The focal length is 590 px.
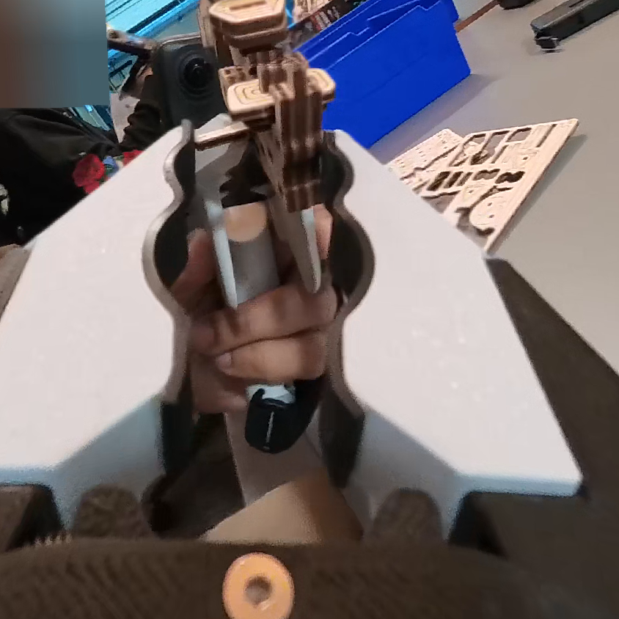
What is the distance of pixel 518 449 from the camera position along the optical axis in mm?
72

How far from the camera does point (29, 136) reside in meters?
1.010

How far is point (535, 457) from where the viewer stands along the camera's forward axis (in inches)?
2.83

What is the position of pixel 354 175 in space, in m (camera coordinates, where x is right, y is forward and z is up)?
(0.009, 0.112, 0.027)

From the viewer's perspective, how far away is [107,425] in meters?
0.070

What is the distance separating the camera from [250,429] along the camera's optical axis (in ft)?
0.859

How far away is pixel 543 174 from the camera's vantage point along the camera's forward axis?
1.232ft

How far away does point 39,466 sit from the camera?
6.6 cm

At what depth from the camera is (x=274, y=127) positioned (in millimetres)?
136

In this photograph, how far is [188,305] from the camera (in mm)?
252

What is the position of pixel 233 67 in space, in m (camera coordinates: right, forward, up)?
(-0.020, 0.144, 0.064)
